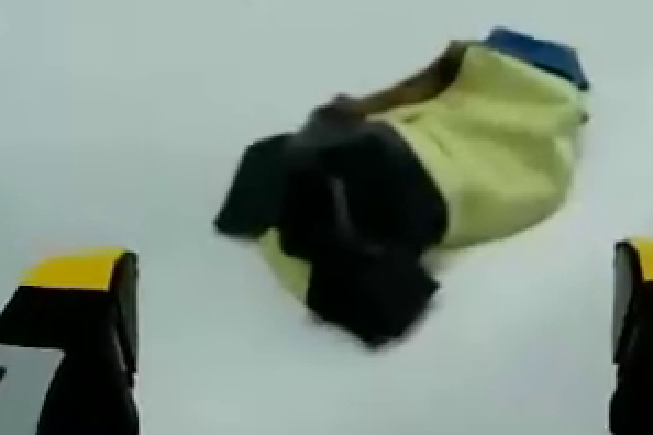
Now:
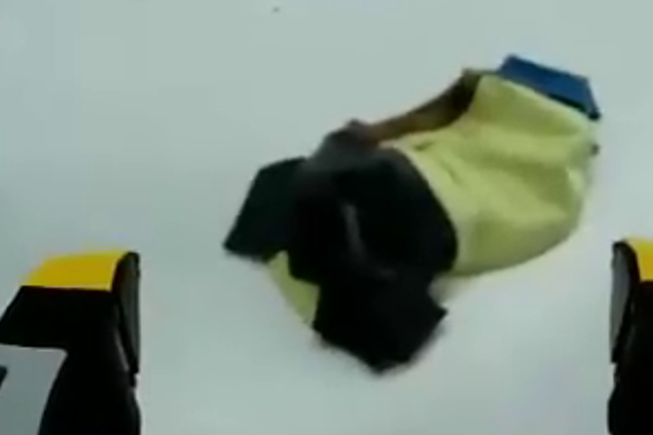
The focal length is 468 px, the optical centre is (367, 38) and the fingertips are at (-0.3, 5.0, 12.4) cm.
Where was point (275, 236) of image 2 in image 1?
[265, 212]
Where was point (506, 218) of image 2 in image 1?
[494, 190]
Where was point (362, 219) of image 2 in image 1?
[349, 194]
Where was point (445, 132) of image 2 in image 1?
[432, 104]
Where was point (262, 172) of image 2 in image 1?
[251, 149]
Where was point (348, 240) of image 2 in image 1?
[336, 216]
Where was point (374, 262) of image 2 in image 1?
[362, 239]
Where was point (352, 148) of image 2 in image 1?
[339, 122]
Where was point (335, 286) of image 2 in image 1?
[325, 263]
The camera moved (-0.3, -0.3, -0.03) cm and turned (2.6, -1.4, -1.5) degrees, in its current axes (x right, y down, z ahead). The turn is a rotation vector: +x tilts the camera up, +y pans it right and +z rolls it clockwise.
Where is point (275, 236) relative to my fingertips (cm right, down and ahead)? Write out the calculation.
In image 1: (265, 212)
Lens distortion: too large to triangulate
Depth ≈ 29.1 cm
Right of the camera ≈ -6.2 cm
Down from the camera ≈ 13.3 cm
From the fingertips = (right, down, depth) − fingertips = (-6.2, 13.3, 29.1) − (-0.3, 5.0, 12.4) = (-5.9, 8.3, 16.7) cm
Would the fingertips close on that exact spot? no
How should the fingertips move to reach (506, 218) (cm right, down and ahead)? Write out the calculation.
In image 1: (494, 190)
Lens distortion: too large to triangulate
Depth ≈ 29.1 cm
Right of the camera ≈ 9.4 cm
Down from the camera ≈ 12.2 cm
From the fingertips = (right, down, depth) − fingertips = (9.4, 12.2, 29.1) − (-0.3, 5.0, 12.4) = (9.7, 7.2, 16.7) cm
Would the fingertips close on that exact spot? no
